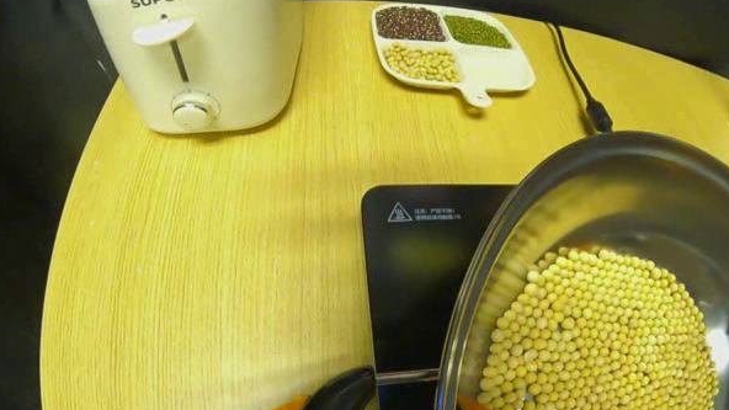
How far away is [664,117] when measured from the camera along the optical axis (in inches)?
14.58

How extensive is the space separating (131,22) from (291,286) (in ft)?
0.716

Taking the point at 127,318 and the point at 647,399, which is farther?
the point at 127,318

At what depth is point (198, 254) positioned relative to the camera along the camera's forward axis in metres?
0.243

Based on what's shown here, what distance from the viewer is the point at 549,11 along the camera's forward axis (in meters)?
0.421

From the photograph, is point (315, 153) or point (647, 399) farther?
point (315, 153)

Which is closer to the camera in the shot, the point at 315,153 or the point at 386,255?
the point at 386,255

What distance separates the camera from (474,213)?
0.246 meters

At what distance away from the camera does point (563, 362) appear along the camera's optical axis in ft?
0.553

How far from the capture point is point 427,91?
1.107 ft

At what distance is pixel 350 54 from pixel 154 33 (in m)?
0.204

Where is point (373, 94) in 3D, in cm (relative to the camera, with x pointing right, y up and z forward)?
(0.7, 10.9, 33.0)

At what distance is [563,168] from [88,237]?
30.7cm

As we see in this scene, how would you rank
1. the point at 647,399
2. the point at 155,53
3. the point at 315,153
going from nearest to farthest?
the point at 647,399 < the point at 155,53 < the point at 315,153

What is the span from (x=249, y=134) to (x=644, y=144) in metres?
0.269

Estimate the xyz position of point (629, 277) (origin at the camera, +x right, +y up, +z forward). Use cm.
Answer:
(15.9, -4.6, 19.4)

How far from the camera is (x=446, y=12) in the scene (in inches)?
15.68

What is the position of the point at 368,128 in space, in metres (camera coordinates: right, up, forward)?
(0.003, 0.069, 0.308)

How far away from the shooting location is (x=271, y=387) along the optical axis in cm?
20.1

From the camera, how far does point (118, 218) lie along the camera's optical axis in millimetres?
251

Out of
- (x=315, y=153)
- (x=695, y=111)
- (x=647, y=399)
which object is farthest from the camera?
(x=695, y=111)

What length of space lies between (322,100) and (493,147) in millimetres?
149

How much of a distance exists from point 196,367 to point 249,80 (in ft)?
0.703
